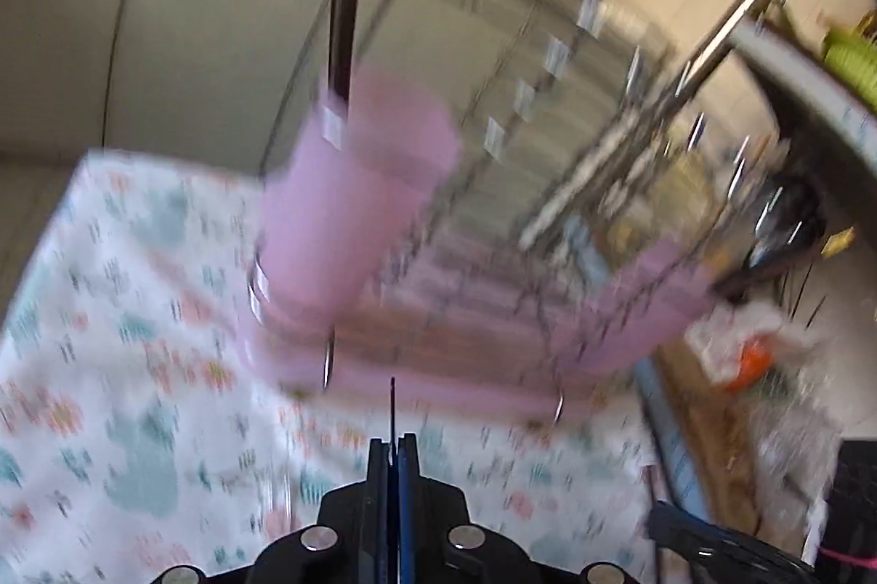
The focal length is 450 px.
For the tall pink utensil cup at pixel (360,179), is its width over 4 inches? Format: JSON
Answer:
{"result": false}
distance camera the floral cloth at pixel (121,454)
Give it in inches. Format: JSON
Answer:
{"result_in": 7.5}
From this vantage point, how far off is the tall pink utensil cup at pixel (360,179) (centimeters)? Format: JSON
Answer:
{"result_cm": 15.9}
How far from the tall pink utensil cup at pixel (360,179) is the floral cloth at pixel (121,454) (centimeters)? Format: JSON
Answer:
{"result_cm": 17.4}
